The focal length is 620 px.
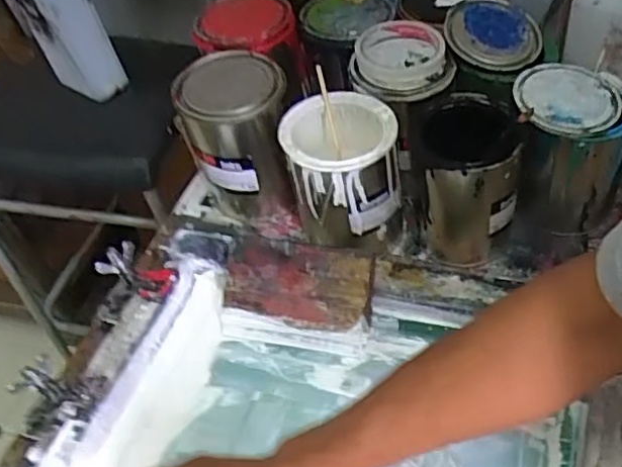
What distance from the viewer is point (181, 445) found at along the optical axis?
560 millimetres

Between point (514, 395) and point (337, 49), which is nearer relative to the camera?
point (514, 395)

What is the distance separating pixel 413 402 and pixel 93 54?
0.867 m

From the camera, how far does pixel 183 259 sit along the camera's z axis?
0.664 metres

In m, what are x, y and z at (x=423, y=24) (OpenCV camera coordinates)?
(0.126, -0.225, 0.682)

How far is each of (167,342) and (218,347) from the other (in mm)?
52

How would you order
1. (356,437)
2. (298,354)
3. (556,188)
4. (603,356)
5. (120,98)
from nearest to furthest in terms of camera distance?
(603,356) < (356,437) < (298,354) < (556,188) < (120,98)

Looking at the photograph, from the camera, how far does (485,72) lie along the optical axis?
0.623 metres

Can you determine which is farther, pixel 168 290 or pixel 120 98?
pixel 120 98

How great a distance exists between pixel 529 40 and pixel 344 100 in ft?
0.686

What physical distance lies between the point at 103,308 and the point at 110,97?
0.520m

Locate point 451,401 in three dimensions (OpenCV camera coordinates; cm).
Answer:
(9.0, 10.7, 38.0)

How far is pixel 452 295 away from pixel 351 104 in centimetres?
21.9

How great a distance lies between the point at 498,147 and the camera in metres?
0.563

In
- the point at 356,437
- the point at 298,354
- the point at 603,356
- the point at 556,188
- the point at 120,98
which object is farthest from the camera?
the point at 120,98

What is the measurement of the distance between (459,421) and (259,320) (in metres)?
0.267

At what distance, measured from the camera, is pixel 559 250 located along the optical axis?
0.630 m

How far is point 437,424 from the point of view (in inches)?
15.29

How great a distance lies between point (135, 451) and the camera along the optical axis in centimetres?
58.1

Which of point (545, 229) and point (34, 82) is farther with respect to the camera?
point (34, 82)

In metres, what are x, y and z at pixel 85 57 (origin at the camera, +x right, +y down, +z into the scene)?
(-0.325, -0.263, 1.073)

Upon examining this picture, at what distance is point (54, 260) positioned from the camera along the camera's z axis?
1.510 m

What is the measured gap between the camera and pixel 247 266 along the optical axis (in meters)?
0.617
